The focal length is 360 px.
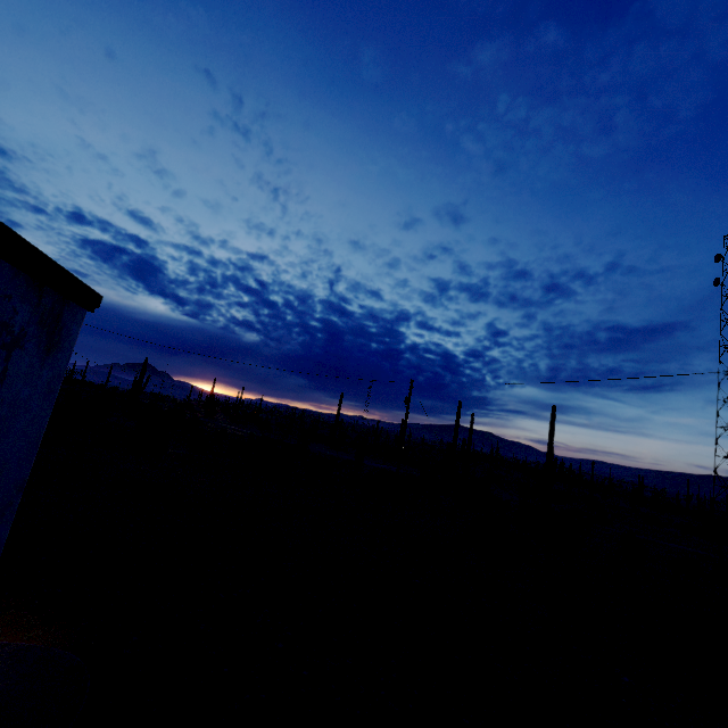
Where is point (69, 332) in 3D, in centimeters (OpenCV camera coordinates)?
(-378, -40, 468)

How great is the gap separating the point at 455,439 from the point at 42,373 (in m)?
34.5

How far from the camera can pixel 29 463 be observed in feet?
14.7

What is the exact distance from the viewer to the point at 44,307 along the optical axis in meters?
4.10

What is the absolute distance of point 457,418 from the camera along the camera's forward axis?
35969mm

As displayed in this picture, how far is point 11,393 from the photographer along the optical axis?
390cm

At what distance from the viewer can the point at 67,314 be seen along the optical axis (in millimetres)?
4539

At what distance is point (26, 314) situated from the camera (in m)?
3.84

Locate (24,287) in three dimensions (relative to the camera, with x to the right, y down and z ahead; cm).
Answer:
(-347, -78, 372)

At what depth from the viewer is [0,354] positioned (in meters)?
3.62

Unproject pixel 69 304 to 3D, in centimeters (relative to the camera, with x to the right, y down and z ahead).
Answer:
(-366, -74, 454)

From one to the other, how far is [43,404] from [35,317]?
46.2 inches

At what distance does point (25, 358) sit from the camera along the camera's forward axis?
3.98 meters

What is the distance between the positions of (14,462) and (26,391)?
85 cm

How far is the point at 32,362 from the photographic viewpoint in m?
4.11
